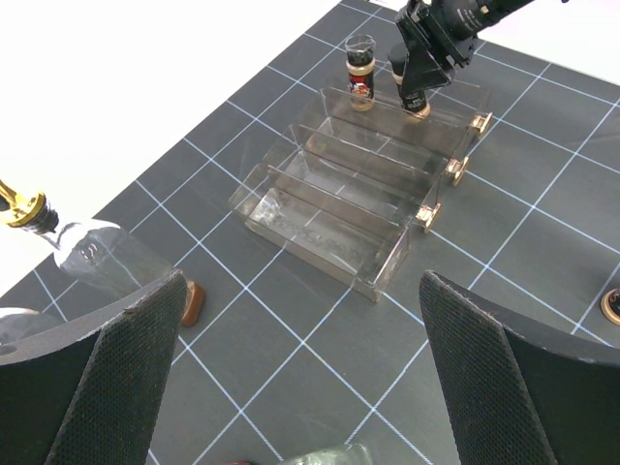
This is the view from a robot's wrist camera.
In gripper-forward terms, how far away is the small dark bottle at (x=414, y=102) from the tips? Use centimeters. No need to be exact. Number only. 39
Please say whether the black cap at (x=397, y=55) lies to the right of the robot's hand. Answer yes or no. Yes
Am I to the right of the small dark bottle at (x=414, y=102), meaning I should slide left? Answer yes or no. No
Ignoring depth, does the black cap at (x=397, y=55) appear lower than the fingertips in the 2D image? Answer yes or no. No
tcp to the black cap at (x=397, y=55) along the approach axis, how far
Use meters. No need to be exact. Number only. 0.40
